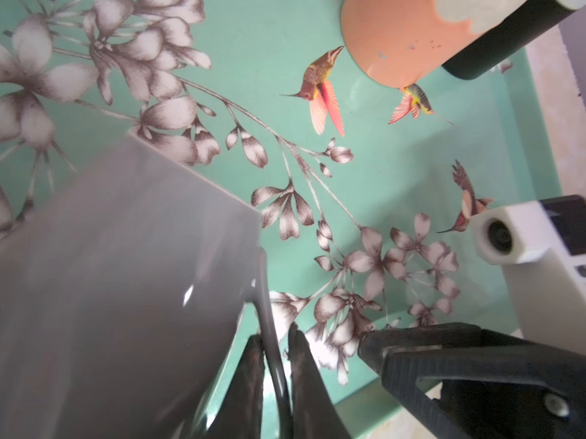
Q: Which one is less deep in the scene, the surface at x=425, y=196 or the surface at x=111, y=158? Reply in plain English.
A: I'd say the surface at x=111, y=158.
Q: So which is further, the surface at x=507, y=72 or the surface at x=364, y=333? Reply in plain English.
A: The surface at x=507, y=72, by depth.
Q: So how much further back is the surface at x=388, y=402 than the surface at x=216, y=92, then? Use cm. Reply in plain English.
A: About 2.6 cm.
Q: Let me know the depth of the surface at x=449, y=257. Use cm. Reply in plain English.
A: It's roughly 22.6 cm from the lens.
